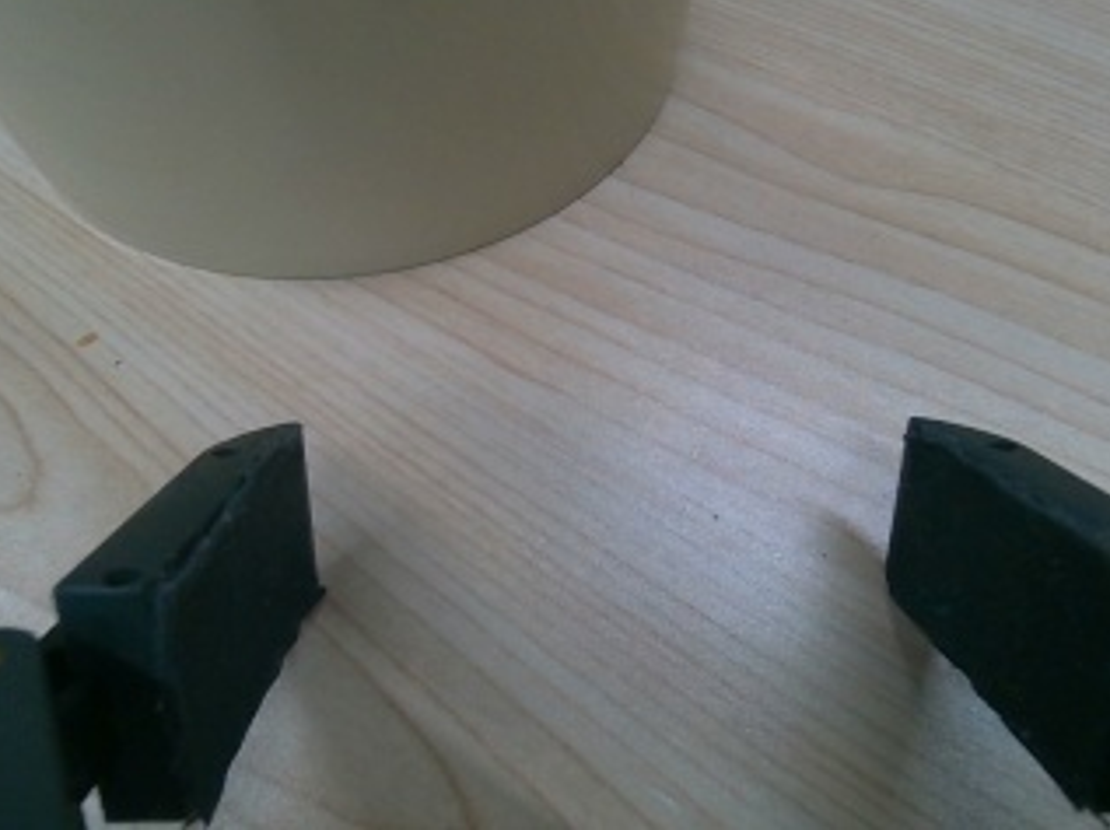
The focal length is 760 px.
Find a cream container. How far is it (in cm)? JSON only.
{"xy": [302, 110], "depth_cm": 9.8}
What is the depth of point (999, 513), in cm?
7.3
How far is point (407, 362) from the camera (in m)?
0.119
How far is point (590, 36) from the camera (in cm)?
10.9
